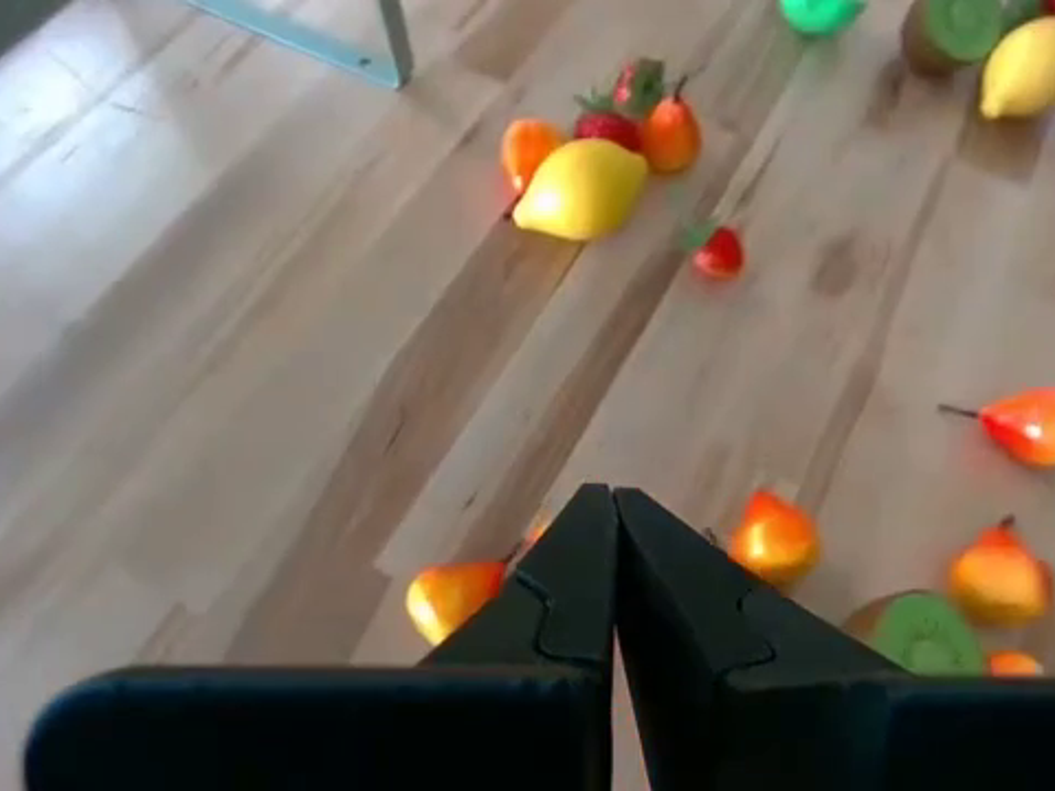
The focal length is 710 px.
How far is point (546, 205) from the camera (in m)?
0.31
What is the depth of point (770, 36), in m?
0.40
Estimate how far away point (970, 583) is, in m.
0.25
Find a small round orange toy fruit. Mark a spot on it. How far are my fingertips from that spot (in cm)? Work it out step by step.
Where the fingertips would meet: pixel (604, 525), depth ≈ 11.0 cm
Small round orange toy fruit: pixel (530, 141), depth ≈ 32.9 cm
Ahead = object depth − fingertip depth = 32.9 − 11.0 = 21.9 cm
Right of the fingertips ≈ -1.4 cm
Down from the fingertips ≈ -14.0 cm
Total distance = √(ahead² + right² + down²) = √(21.9² + (-1.4)² + (-14.0)²) = 26.0 cm
